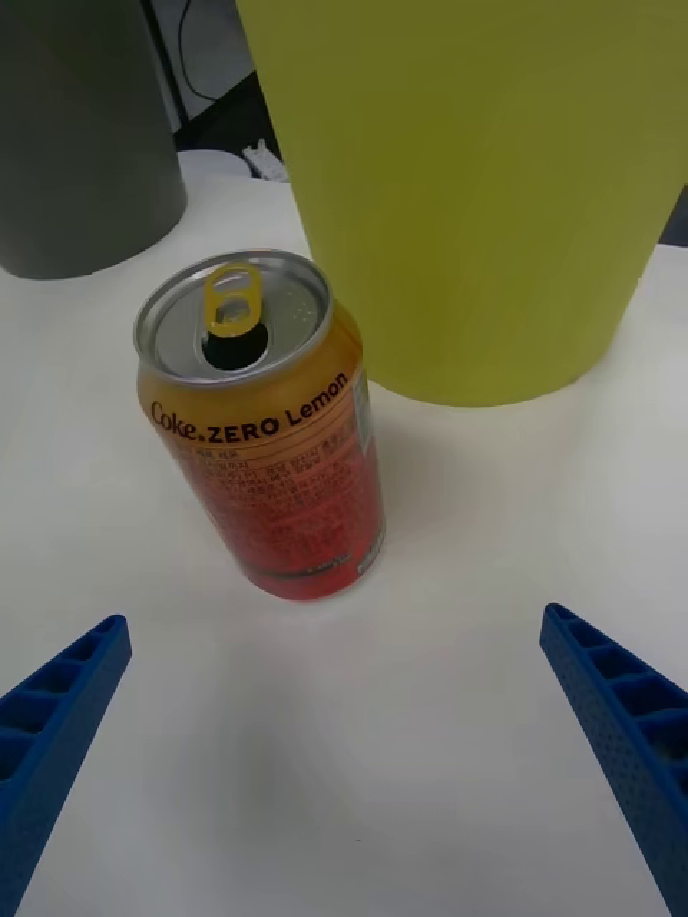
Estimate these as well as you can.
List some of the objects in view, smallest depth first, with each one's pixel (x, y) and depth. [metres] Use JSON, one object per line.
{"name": "red soda can", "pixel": [251, 376], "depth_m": 0.136}
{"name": "yellow-green bin", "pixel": [488, 188], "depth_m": 0.185}
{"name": "dark gray bin", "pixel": [91, 179], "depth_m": 0.362}
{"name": "white power strip", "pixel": [263, 161], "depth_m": 2.100}

